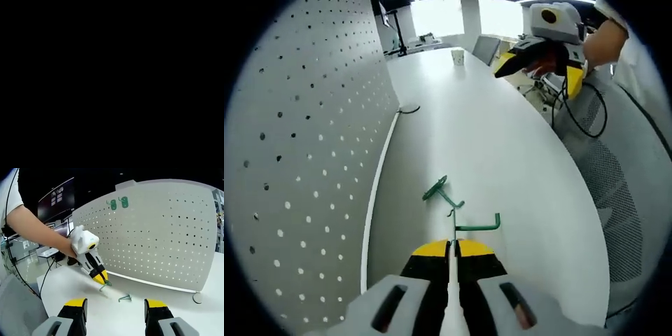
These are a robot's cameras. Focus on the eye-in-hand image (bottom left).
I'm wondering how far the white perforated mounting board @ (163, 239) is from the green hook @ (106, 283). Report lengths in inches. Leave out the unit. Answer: 9.1
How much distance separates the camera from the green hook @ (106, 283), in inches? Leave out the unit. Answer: 10.7
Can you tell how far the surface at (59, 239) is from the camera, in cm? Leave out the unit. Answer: 25.8
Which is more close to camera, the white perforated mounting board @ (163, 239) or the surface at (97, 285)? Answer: white perforated mounting board @ (163, 239)
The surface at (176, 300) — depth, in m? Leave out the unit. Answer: 0.197
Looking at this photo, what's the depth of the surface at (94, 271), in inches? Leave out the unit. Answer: 10.7
